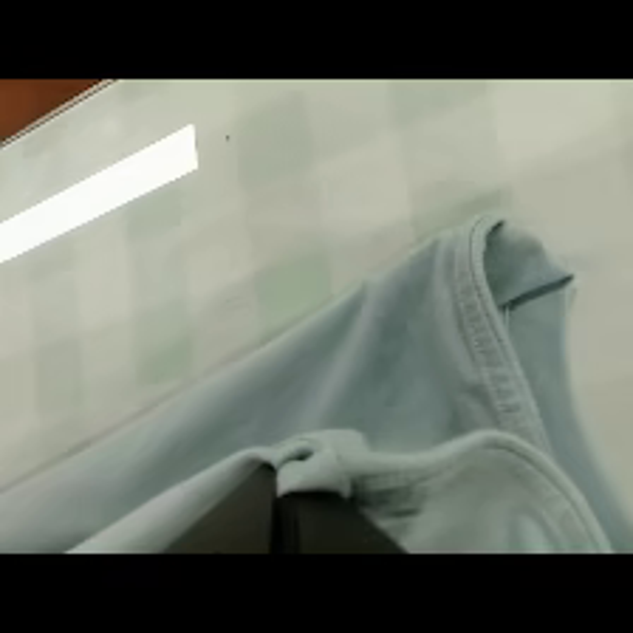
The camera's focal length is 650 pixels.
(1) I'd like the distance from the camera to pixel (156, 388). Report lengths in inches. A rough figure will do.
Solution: 13 in.
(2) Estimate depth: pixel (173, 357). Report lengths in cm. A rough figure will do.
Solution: 32 cm.
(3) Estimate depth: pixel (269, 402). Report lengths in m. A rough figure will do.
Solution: 0.28 m.
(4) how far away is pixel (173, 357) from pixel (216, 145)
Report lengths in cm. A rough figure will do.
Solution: 11 cm.
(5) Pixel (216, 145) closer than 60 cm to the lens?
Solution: Yes.
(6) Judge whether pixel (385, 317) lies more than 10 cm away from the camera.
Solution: Yes.
